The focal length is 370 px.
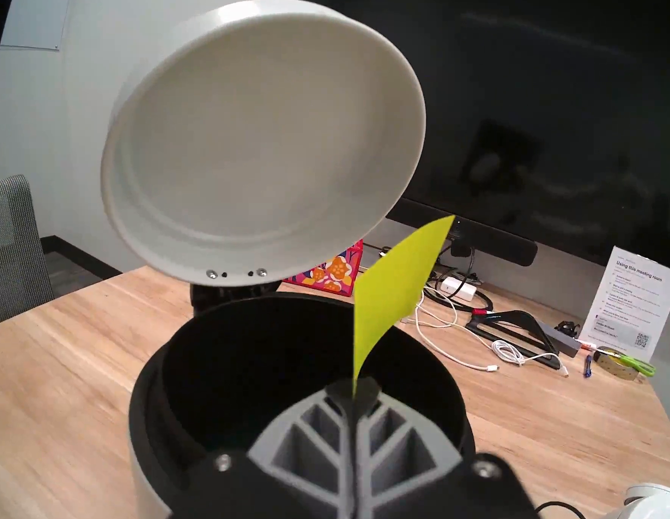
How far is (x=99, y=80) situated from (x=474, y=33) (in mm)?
1812

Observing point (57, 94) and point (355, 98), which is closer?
point (355, 98)

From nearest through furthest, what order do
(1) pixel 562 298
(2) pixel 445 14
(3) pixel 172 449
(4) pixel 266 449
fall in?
1. (4) pixel 266 449
2. (3) pixel 172 449
3. (2) pixel 445 14
4. (1) pixel 562 298

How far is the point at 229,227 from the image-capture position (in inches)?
10.13

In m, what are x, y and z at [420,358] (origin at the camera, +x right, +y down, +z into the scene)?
(0.051, 0.058, 0.211)

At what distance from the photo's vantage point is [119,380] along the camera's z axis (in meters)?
0.458

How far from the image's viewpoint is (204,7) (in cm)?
143.3

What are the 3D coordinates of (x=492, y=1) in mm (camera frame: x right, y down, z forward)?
(409, -688, 897)

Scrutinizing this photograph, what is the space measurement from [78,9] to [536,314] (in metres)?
2.599

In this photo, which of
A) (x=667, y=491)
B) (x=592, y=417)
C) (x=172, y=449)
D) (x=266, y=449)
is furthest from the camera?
(x=592, y=417)

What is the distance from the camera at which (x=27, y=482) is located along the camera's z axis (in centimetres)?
29.1

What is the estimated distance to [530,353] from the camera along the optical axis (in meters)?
0.770

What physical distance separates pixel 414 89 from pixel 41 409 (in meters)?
0.502

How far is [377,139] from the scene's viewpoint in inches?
9.17

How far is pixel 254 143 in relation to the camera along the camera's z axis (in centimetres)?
22.3

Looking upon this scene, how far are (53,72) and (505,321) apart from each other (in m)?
2.517

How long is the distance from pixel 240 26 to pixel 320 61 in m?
0.060

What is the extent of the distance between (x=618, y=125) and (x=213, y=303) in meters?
1.069

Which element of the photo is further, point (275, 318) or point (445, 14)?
point (445, 14)

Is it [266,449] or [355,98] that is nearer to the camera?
[266,449]

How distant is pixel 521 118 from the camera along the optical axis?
94.2cm

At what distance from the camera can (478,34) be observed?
3.067 ft

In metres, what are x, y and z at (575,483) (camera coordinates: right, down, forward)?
(0.342, 0.316, 0.441)
